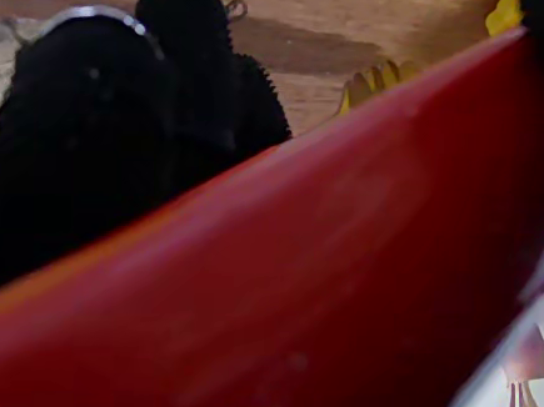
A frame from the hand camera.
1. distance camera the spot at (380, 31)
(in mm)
232 millimeters.
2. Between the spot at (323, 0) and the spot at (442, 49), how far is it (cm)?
6.1 centimeters.
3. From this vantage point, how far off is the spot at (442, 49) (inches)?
9.8 inches.
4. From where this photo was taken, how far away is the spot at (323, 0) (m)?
0.208 meters.
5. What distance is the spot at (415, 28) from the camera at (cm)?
23.4 centimeters.
